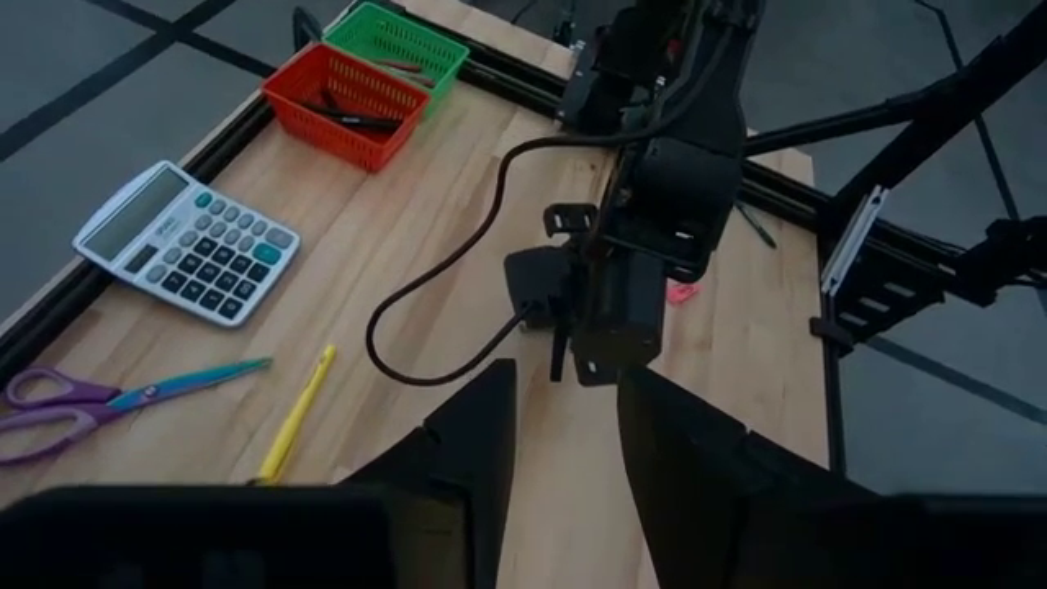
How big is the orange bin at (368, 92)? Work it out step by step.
True size ≈ 15.9 cm
Edge pixels: (275, 73), (408, 136)
Size in pixels = sqrt((408 - 275)^2 + (136 - 73)^2) = 147 px
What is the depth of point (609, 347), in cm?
36.9
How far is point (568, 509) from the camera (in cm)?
47.1
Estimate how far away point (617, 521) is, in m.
0.477
